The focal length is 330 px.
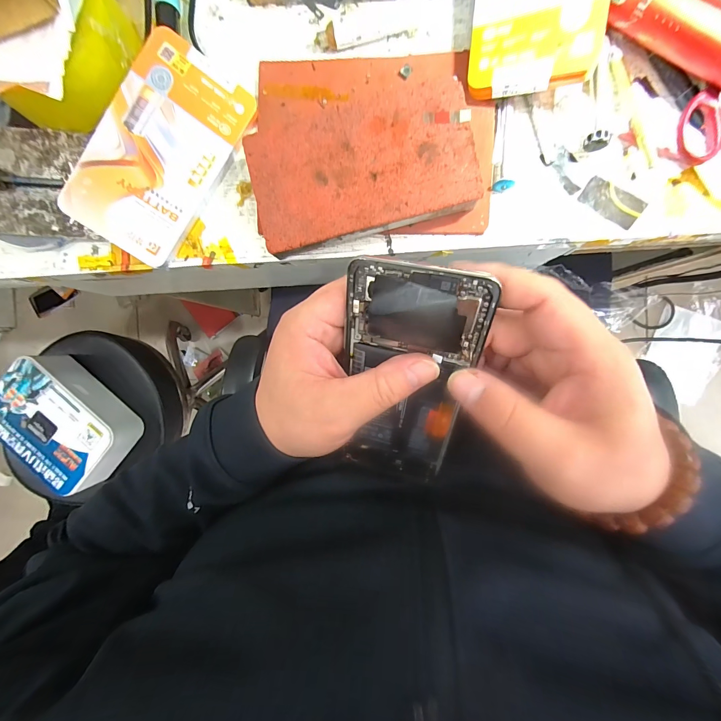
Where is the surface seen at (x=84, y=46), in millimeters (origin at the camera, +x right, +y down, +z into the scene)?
(-212, -241, 251)

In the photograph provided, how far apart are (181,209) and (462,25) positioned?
11.33 inches

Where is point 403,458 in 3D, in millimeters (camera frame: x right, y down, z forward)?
(31, 70, 236)

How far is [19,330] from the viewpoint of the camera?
116.0 centimetres

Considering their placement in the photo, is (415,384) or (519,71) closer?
(415,384)

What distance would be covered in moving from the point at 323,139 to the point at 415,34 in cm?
13.3

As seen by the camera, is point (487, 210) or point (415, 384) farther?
point (487, 210)

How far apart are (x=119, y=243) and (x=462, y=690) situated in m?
0.368

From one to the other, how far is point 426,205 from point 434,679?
0.907 feet

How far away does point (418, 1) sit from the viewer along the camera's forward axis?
28.0cm

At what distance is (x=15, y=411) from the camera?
571 mm

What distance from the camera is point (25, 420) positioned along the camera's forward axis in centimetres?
57.1

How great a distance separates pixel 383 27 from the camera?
28.0cm

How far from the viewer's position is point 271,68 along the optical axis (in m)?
0.289

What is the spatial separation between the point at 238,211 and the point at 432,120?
18.1 centimetres

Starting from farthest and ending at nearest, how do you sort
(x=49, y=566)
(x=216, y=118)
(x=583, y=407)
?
(x=216, y=118) > (x=49, y=566) > (x=583, y=407)

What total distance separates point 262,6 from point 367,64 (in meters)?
0.113

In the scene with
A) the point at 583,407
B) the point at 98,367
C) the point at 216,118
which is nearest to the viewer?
the point at 583,407

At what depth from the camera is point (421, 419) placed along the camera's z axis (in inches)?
8.24

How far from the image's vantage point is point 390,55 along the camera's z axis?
286mm

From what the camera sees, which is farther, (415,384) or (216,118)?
(216,118)

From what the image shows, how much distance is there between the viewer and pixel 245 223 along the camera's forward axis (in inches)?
11.86

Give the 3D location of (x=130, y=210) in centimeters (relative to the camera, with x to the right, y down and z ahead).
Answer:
(-19.5, -12.7, 27.8)
